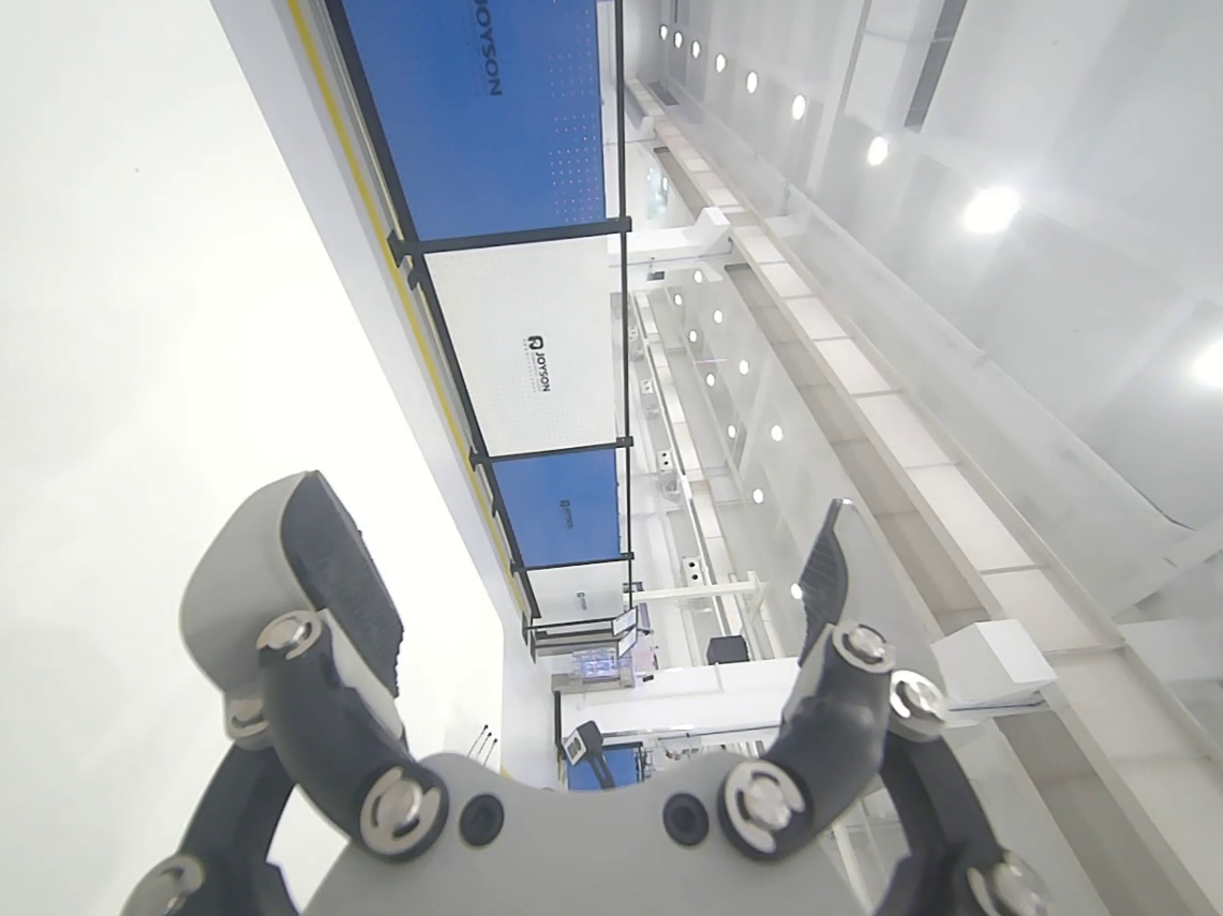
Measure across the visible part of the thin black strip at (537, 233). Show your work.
Actual span ~ 101.3 cm
Opposite edges: (400, 250), (631, 223)
Span in pixels = sqrt((631 - 400)**2 + (250 - 223)**2) = 233 px
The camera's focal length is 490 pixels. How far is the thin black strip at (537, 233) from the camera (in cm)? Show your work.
Depth = focal length * actual span / span in pixels = 490 * 101.3 / 233 = 213.0 cm
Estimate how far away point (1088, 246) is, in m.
2.661
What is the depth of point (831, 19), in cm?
428.5
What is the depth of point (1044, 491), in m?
3.080
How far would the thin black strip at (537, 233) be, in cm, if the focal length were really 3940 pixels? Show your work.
Depth = focal length * actual span / span in pixels = 3940 * 101.3 / 233 = 1713.0 cm
